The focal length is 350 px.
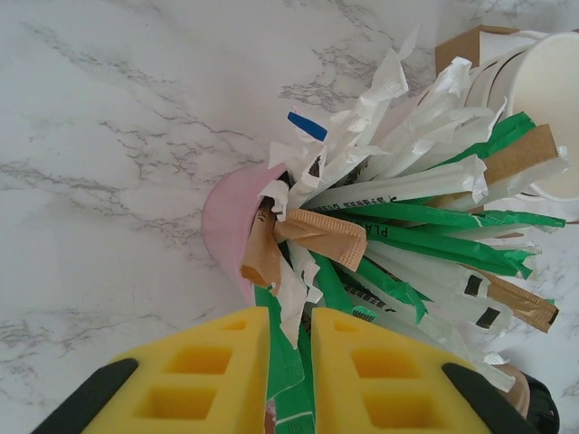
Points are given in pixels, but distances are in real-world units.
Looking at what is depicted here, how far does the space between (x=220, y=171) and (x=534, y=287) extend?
438 millimetres

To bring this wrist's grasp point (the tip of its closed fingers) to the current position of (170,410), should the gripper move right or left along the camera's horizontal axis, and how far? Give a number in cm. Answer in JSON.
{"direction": "left", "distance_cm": 2.1}

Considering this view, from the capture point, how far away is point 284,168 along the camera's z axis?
12.4 centimetres

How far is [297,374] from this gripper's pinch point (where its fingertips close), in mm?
26

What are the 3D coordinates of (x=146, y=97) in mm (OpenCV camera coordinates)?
(-115, -97, 286)

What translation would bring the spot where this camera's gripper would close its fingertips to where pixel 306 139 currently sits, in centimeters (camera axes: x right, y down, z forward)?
(0.4, -5.2, 0.8)

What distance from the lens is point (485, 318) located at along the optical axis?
14.1 cm

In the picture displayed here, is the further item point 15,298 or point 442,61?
point 442,61

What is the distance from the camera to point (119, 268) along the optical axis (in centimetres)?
28.7

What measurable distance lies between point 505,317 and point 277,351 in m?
0.094

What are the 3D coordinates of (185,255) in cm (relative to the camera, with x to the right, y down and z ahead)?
(-8.8, 3.4, 30.5)

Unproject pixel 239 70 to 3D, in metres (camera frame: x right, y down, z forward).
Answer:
(-0.043, -0.129, 0.311)

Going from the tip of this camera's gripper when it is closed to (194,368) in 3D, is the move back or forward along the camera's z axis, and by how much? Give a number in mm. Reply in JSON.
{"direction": "back", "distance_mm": 23}

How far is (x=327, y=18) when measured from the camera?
1.104ft

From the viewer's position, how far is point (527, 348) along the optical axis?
0.468 metres

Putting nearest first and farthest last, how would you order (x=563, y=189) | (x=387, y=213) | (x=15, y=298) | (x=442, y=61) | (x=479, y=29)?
(x=387, y=213) < (x=563, y=189) < (x=15, y=298) < (x=479, y=29) < (x=442, y=61)

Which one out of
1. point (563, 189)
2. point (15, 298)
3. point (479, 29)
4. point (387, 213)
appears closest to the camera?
point (387, 213)

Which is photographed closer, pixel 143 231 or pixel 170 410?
pixel 170 410

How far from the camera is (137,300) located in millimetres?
294

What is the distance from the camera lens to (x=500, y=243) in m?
0.147

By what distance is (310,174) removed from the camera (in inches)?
4.22

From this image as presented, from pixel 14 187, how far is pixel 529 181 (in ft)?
1.056

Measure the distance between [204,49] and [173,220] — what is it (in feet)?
0.486

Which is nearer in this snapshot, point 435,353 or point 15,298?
point 435,353

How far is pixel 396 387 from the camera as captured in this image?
0.190ft

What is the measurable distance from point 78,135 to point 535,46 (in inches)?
11.90

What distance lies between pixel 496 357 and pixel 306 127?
0.423ft
